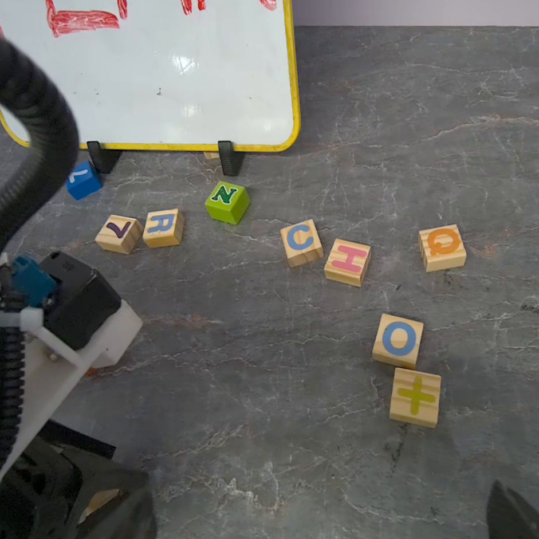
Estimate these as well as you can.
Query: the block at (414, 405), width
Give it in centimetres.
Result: 2.9 cm
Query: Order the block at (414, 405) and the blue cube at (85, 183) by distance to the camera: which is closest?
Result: the block
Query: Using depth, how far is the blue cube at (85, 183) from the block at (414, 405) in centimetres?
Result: 37.9 cm
